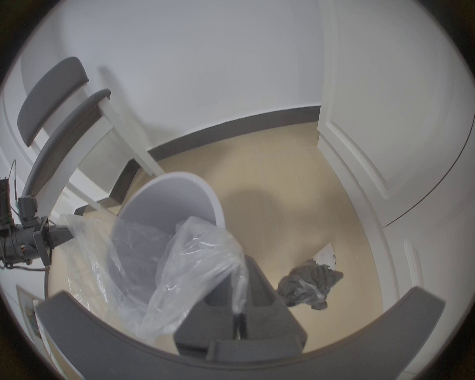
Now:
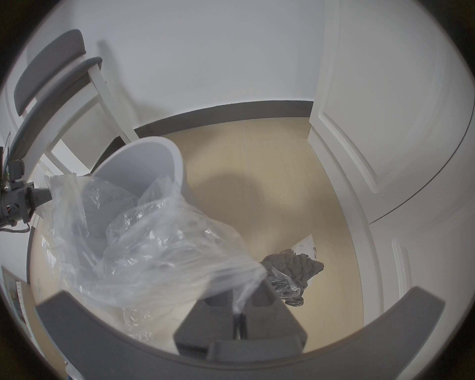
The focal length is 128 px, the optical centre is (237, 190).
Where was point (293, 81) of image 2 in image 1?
[296, 89]
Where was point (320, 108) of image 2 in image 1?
[327, 116]
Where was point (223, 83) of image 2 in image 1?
[229, 99]
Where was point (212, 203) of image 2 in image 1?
[234, 220]
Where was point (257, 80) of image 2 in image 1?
[262, 93]
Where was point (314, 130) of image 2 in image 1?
[323, 138]
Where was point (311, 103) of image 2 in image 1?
[317, 108]
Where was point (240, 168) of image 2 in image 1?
[257, 183]
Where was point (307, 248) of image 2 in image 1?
[327, 256]
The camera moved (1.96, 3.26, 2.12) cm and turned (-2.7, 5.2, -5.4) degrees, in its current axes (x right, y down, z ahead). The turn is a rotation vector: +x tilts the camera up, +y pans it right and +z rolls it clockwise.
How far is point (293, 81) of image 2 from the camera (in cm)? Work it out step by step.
Match in image 1: (296, 89)
Lens distortion: too large to triangulate
Depth ~ 43.8 cm
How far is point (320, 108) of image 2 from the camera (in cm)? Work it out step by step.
Match in image 1: (327, 116)
Lens distortion: too large to triangulate
Depth ~ 31.5 cm
